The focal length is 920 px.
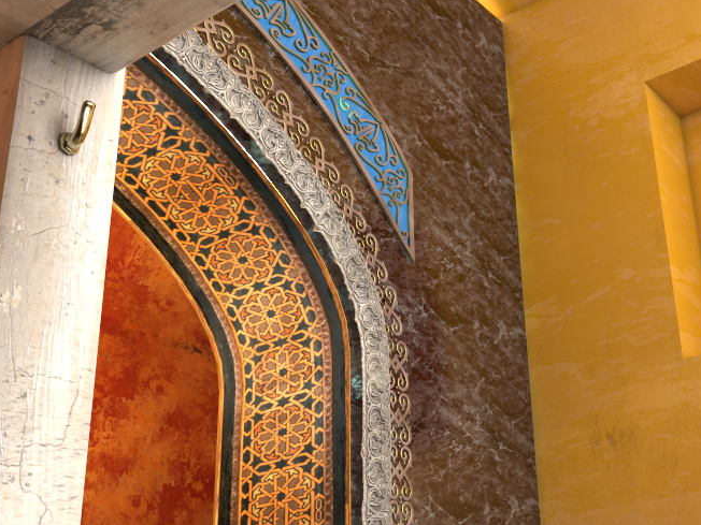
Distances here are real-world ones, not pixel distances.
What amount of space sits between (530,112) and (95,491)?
4.70 metres

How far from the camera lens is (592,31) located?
7.70 m

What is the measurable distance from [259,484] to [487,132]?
3.49m

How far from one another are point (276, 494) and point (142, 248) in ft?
11.6

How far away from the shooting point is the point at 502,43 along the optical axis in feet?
27.5

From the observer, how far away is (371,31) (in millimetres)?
6805

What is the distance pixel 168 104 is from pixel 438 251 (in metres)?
2.18

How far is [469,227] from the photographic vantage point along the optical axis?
23.2 ft

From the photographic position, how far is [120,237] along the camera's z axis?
847 cm

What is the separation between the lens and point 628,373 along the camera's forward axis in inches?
257

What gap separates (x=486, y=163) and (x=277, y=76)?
2282mm

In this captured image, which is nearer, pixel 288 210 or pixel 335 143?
pixel 288 210

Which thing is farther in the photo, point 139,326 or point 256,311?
point 139,326

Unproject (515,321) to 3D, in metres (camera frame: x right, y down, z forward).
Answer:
(1.31, 0.47, 7.21)

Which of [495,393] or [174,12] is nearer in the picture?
[174,12]

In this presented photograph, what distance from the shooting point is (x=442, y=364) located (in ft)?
20.8

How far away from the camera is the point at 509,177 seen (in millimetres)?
7775

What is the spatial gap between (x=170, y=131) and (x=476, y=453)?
2.91 metres

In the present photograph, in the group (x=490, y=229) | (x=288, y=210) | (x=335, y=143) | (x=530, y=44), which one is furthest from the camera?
(x=530, y=44)

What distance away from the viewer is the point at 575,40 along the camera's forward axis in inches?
307

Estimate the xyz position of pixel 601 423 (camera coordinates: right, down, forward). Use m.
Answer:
(1.86, 1.20, 6.57)

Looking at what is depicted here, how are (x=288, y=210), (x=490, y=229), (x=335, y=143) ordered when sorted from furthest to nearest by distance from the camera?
(x=490, y=229) → (x=335, y=143) → (x=288, y=210)

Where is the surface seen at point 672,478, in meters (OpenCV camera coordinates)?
(2.24, 1.51, 6.06)
